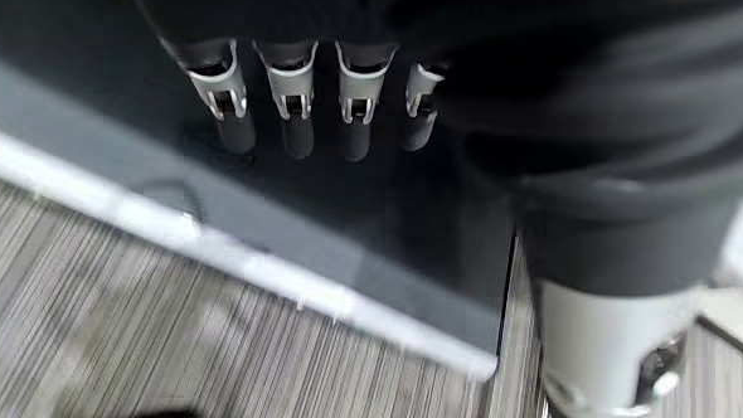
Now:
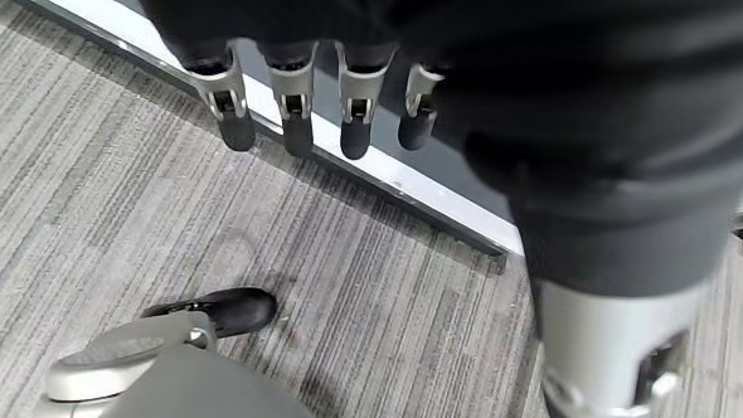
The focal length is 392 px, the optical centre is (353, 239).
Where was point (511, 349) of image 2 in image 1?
out of view
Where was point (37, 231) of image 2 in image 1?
out of view
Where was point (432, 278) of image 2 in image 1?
[386, 378]
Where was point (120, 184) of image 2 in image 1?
[38, 324]
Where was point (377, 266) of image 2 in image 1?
[330, 375]
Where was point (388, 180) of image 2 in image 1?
[340, 309]
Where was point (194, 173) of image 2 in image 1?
[127, 299]
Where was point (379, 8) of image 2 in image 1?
on the gripper
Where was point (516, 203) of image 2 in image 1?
on the gripper
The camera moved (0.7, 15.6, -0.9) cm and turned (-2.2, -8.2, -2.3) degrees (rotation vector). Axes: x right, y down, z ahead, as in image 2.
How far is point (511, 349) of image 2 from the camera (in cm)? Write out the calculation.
In image 1: out of view, so can't triangulate
Depth by eye ≈ 72.1 cm
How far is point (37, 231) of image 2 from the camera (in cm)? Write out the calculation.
In image 1: out of view, so can't triangulate
Depth by eye ≈ 53.2 cm
